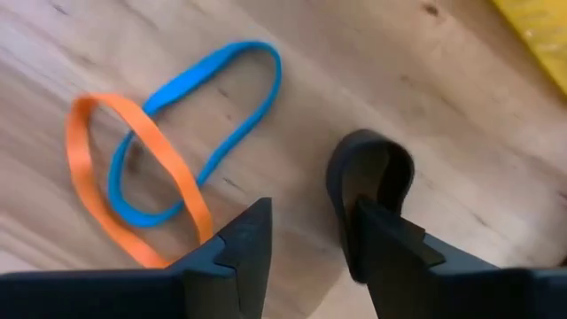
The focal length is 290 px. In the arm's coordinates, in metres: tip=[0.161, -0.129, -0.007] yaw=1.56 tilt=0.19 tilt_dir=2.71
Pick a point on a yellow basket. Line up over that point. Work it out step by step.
Yellow basket: at (536, 17)
Spot straight below the gripper: (315, 203)
Error right in the picture ≈ 0.076 m
Error up in the picture ≈ 0.070 m
Picture right, in the arm's axes = (cos(yaw), sin(yaw)) = (cos(1.56), sin(1.56)) = (0.011, 1.000)
Picture up, in the arm's axes = (-sin(yaw), cos(yaw)) = (-1.000, 0.011)
Move = error right × picture right + error up × picture up = 0.076 × (0.011, 1.000) + 0.070 × (-1.000, 0.011) = (-0.069, 0.077) m
Target = tip + move = (0.161, -0.129) + (-0.069, 0.077) = (0.092, -0.052) m
Distance to move = √((-0.069)² + 0.077²) = 0.103 m
Lined up before moving (within 0.02 m)? 0.103 ≥ 0.02, so no
